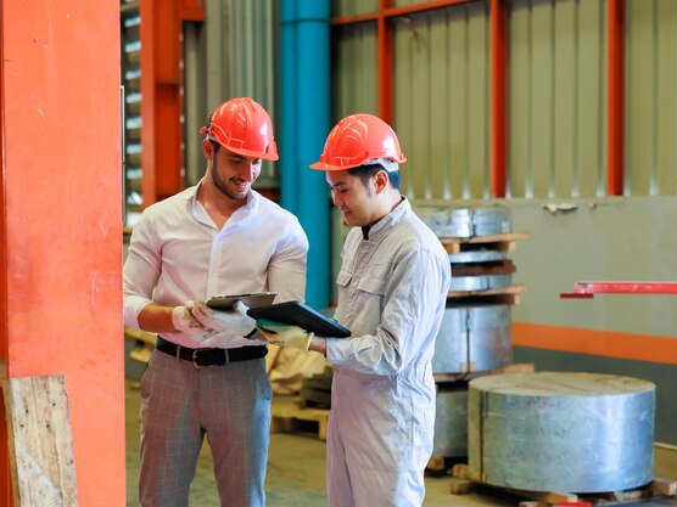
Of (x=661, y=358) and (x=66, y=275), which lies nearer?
(x=66, y=275)

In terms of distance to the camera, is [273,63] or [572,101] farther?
[273,63]

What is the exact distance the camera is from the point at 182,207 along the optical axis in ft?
13.6

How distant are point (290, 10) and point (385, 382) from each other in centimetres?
825

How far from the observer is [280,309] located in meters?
3.47

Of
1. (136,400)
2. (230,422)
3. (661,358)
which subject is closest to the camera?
(230,422)

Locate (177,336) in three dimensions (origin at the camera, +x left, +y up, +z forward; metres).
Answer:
(0.59, -0.30, 4.01)

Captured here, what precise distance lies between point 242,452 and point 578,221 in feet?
18.6

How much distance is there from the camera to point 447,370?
24.9ft

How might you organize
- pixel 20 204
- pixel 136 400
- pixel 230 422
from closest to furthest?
pixel 20 204 → pixel 230 422 → pixel 136 400

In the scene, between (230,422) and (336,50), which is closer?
(230,422)

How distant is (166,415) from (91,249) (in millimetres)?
957

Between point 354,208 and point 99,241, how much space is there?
3.03 feet

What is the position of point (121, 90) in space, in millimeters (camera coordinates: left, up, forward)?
(671, 503, 3367)

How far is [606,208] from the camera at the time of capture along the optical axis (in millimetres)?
8858

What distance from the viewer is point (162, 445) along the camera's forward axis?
4.01 m

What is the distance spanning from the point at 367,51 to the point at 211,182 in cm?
764

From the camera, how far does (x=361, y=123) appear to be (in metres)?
3.89

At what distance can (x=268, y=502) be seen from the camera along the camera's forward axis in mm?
7024

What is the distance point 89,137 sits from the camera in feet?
10.6

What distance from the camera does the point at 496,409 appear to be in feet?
22.3

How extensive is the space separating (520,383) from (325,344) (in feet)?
12.5

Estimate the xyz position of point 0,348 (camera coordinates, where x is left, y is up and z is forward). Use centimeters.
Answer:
(114, -32, 367)
